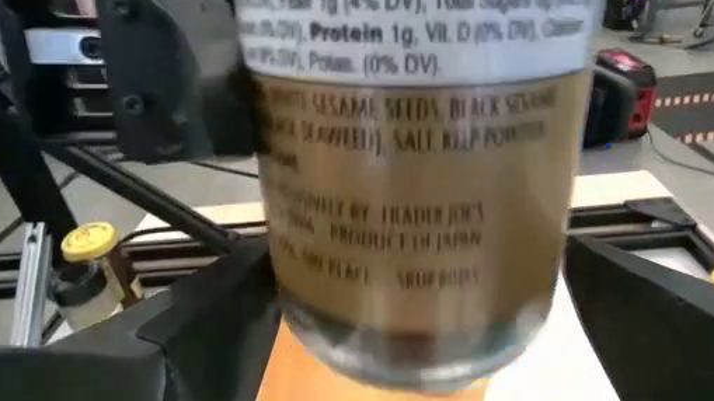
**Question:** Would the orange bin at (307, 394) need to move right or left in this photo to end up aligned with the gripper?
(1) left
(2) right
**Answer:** (2) right

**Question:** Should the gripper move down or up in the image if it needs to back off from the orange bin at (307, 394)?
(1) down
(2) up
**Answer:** (2) up

